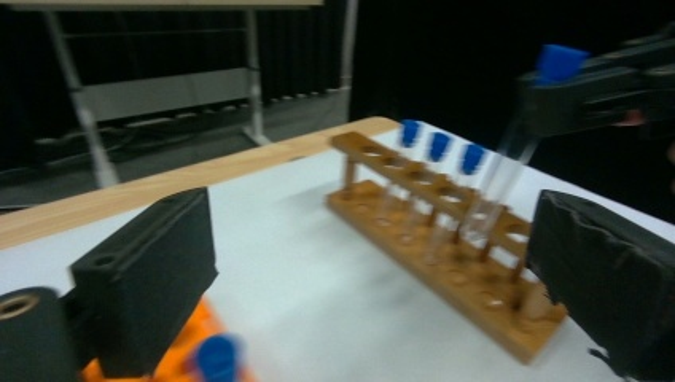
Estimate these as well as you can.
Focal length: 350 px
**Question:** Work out how far the rack at (446, 276) is from the camera's viewpoint. Use cm.
**Answer:** 30

**Question:** Work out how far point (115, 171) is from the camera's viewpoint. Use cm.
**Answer:** 159

**Question:** Work out how far the held tube at (500, 187) is from the camera's viewpoint. Use cm.
**Answer:** 19

**Question:** Work out how far point (648, 295) is from the camera's viewpoint. Use cm.
**Answer:** 6

**Question:** Work out how far point (180, 236) is from the camera's viewpoint. Use cm.
**Answer:** 8

